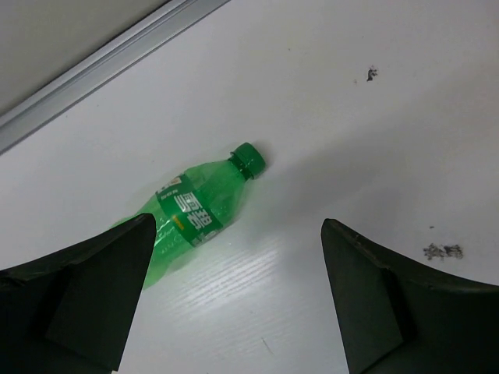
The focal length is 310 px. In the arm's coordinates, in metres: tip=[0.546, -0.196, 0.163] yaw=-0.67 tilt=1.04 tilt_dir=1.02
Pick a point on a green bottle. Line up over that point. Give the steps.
Green bottle: at (192, 208)
Going straight down, the gripper lands at: (272, 229)
Error right in the image ≈ -0.055 m
Error up in the image ≈ 0.015 m
Image right, in the arm's axes = (cos(yaw), sin(yaw)) = (cos(-0.67), sin(-0.67)) = (0.784, -0.621)
Image up, in the arm's axes = (-sin(yaw), cos(yaw)) = (0.621, 0.784)
Move = error right × image right + error up × image up = -0.055 × (0.784, -0.621) + 0.015 × (0.621, 0.784) = (-0.034, 0.046) m
New position = tip + move = (0.546, -0.196) + (-0.034, 0.046) = (0.512, -0.150) m
Length of the move = √((-0.034)² + 0.046²) = 0.057 m
Already lined up (within 0.02 m)? 0.057 ≥ 0.02, so no
